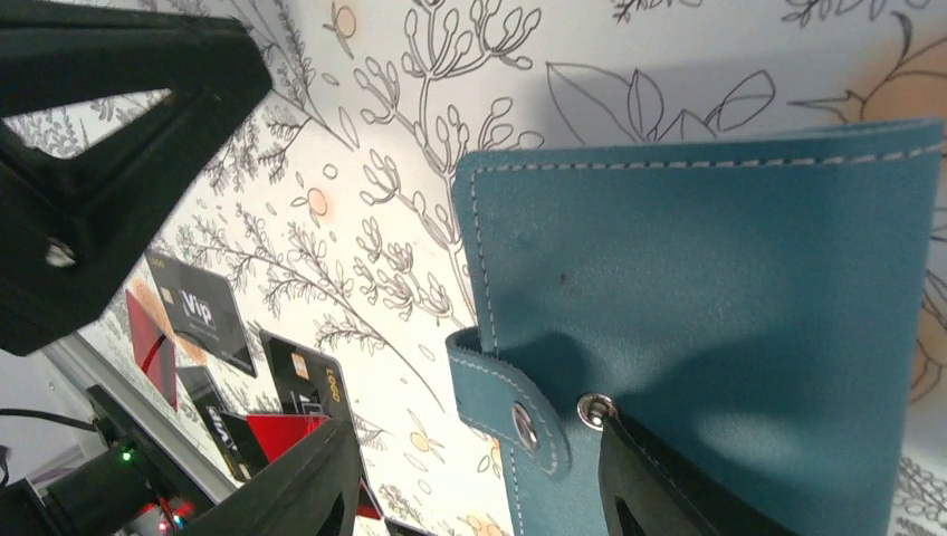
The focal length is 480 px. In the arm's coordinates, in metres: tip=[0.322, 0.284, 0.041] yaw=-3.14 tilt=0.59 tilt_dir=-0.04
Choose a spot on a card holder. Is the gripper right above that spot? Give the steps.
Card holder: at (698, 270)
Spot straight below the gripper: (512, 413)
Offset right in the image ≈ 0.031 m
Offset up in the image ≈ 0.041 m
Image right, in the arm's axes = (cos(yaw), sin(yaw)) = (cos(-3.14), sin(-3.14)) = (-1.000, -0.002)
Image up, in the arm's axes = (-sin(yaw), cos(yaw)) = (0.002, -1.000)
Move = offset right · image right + offset up · image up = 0.031 · (-1.000, -0.002) + 0.041 · (0.002, -1.000) = (-0.031, -0.041) m
New position = tip + move = (0.322, 0.284) + (-0.031, -0.041) = (0.291, 0.243) m
Distance to move = √((-0.031)² + (-0.041)²) = 0.051 m
Lined up (within 0.02 m)? 0.051 ≥ 0.02, so no
